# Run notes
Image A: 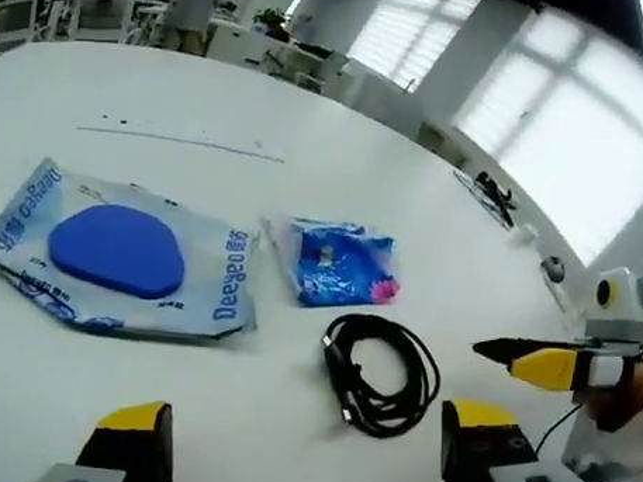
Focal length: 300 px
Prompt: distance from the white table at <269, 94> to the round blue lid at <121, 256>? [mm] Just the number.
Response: 623

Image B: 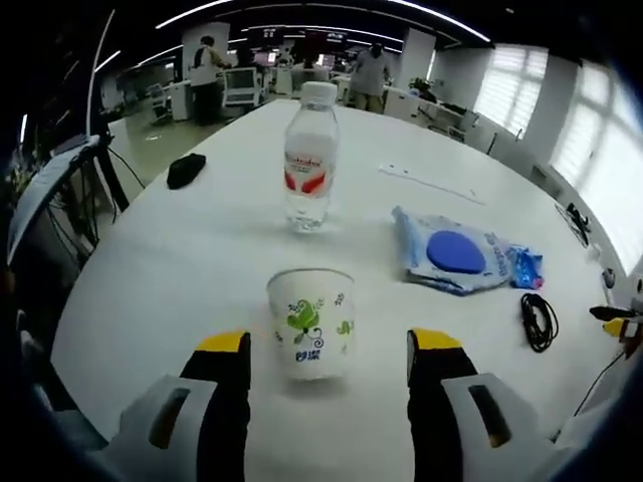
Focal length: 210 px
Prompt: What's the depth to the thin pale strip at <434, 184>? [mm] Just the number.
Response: 427

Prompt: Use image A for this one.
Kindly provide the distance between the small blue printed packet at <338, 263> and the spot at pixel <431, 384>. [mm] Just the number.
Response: 153

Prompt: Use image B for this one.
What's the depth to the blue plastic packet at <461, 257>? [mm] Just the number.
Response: 265

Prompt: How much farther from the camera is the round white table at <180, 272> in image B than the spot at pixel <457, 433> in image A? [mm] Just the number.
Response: 129

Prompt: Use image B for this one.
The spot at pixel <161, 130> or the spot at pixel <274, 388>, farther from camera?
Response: spot at pixel <161, 130>

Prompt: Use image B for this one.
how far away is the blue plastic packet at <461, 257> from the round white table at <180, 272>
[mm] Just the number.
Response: 371

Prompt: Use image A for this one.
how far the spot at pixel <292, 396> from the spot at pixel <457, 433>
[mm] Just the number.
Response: 130

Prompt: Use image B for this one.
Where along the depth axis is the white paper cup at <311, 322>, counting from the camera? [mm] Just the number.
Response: 137

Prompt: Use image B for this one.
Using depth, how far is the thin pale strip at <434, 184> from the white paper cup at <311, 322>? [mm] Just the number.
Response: 424

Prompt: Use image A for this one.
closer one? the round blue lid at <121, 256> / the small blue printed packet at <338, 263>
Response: round blue lid

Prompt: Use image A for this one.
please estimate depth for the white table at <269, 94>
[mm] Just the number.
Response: 671

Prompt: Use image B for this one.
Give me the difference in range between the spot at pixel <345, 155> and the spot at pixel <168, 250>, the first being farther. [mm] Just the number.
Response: 228

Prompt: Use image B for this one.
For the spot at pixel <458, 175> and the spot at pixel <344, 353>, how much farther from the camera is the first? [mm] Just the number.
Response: 372

